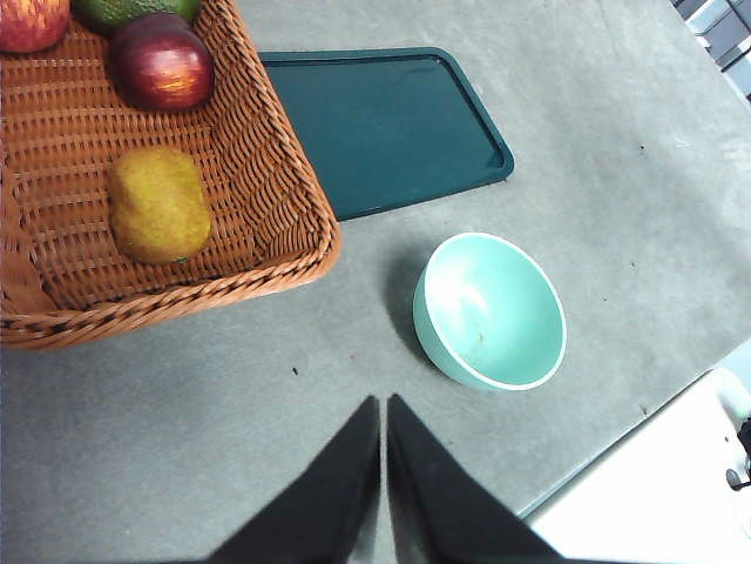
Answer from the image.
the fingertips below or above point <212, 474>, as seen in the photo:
above
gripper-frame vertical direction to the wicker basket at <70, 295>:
down
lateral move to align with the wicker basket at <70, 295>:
178 mm to the left
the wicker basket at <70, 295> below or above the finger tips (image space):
above
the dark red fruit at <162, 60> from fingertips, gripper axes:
139 mm to the left, 84 mm up, 256 mm forward
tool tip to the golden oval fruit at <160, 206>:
224 mm
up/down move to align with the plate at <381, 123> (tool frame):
37 mm up
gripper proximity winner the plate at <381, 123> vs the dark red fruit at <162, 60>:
the dark red fruit
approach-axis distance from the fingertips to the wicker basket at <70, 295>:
175 mm
